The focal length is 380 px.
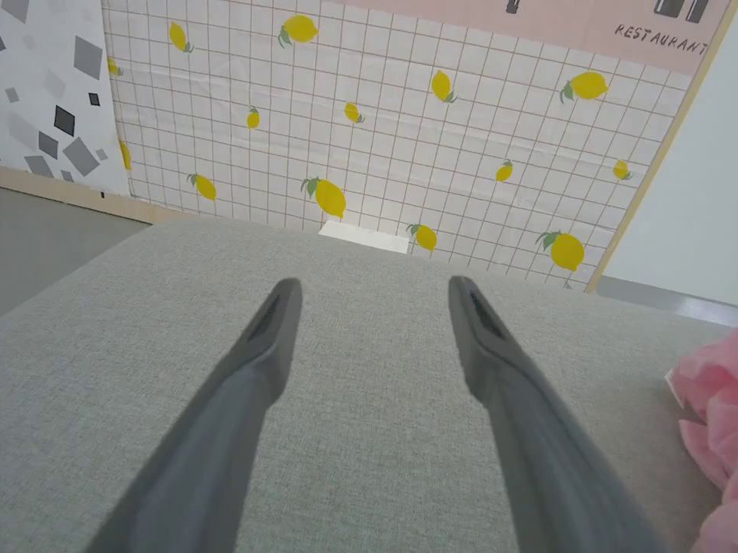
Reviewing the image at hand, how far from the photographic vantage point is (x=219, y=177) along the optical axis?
0.957m

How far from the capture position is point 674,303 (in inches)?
43.78

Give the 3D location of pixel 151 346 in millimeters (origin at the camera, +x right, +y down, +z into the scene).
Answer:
(-156, 50, 265)

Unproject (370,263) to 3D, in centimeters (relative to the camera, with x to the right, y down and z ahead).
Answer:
(0.0, -1.4, 40.1)

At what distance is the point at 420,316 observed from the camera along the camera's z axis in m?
0.331

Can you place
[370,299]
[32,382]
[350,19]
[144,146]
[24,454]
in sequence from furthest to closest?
[144,146] → [350,19] → [370,299] → [32,382] → [24,454]

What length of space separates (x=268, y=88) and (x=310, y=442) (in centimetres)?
82.0

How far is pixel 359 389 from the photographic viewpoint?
25.4cm

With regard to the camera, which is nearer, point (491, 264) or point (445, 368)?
point (445, 368)

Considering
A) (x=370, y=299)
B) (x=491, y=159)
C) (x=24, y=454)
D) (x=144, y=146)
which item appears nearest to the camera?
(x=24, y=454)

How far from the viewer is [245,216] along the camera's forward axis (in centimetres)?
99.0

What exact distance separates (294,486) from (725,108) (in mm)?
1196

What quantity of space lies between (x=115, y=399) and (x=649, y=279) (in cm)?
130.6

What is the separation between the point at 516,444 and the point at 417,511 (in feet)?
0.499

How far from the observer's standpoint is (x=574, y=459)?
0.064m

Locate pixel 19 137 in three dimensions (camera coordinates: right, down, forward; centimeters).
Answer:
(-98.3, -39.2, 97.9)

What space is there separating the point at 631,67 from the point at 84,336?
0.946 m

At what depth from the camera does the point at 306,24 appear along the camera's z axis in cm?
74.4

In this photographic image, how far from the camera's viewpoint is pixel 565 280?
946 millimetres

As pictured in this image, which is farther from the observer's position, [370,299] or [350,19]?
[350,19]

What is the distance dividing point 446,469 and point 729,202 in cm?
118.9

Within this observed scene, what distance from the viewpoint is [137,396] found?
23.0 centimetres

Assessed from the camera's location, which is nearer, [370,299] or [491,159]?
[370,299]
